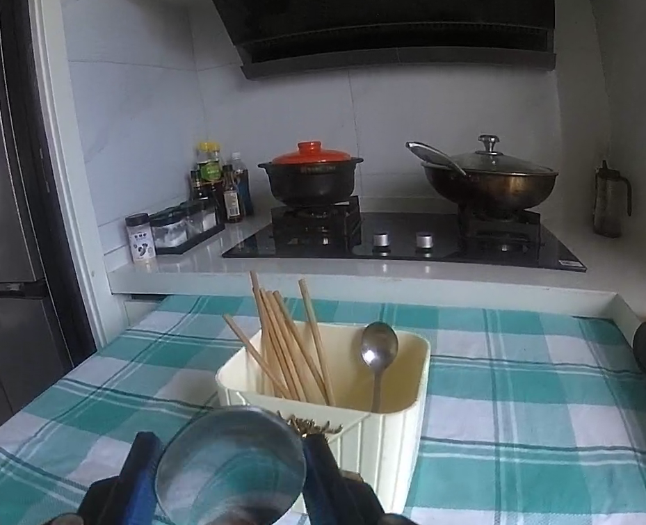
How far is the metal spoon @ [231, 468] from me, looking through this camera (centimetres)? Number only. 9.6
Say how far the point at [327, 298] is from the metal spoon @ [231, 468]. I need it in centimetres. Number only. 66.8
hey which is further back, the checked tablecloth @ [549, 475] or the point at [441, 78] point at [441, 78]
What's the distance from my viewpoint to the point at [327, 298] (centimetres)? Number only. 76.4
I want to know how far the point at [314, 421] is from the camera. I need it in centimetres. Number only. 29.0
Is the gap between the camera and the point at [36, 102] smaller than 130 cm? Yes.
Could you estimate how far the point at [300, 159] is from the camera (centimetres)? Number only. 96.2
